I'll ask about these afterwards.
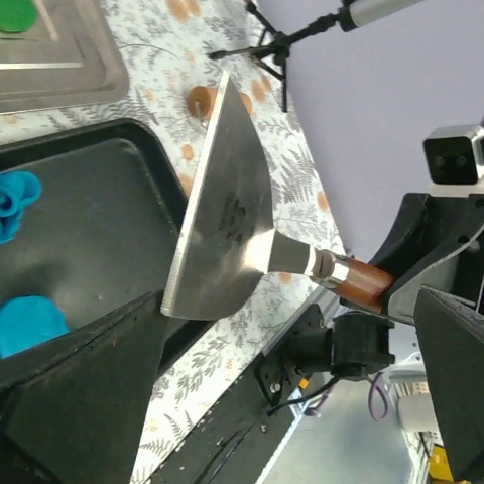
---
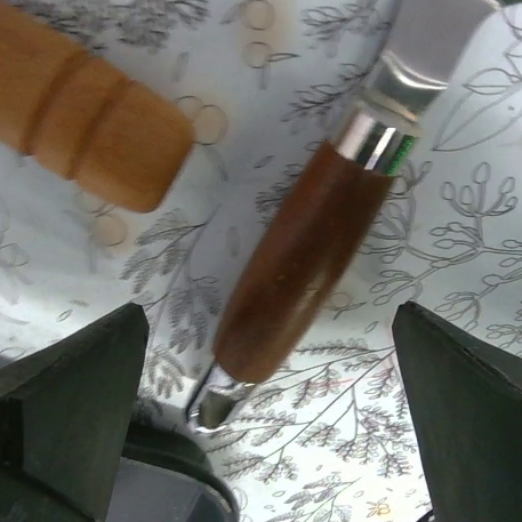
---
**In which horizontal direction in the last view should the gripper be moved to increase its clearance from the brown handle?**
right

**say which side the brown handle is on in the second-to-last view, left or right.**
right

